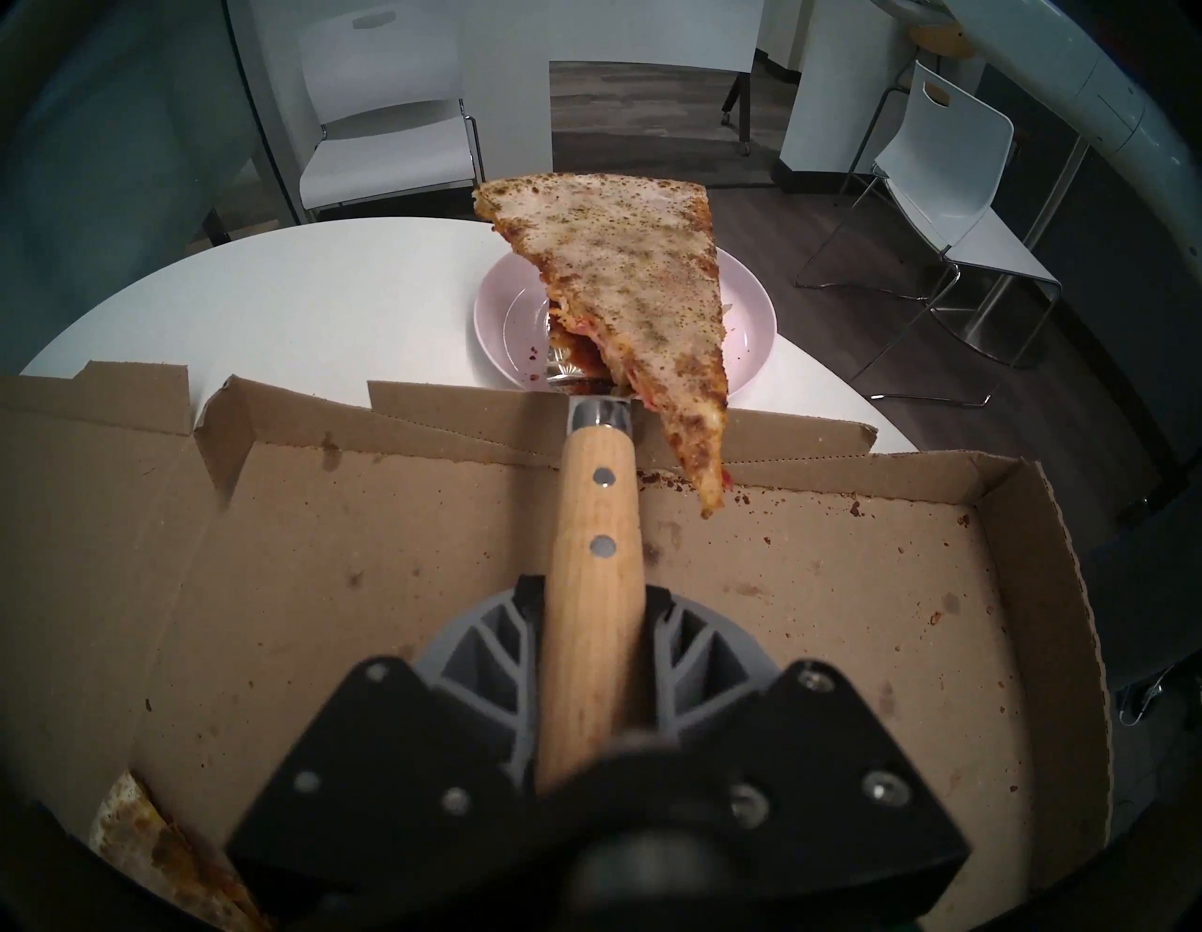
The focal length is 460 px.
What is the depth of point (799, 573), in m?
0.20
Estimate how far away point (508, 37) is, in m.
1.21
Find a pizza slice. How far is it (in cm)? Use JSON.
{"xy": [623, 253], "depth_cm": 21.5}
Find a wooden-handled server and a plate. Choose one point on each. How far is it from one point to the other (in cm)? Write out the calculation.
Wooden-handled server: at (594, 603), depth ≈ 10.9 cm
Plate: at (511, 299), depth ≈ 30.3 cm
Difference in the image plane ≈ 15.5 cm
Depth difference = 30.3 - 10.9 = 19.4 cm
Total distance = sqrt(difference in the image plane^2 + depth difference^2) = sqrt(15.5^2 + 19.4^2) = 24.8 cm
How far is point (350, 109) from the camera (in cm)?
118.9
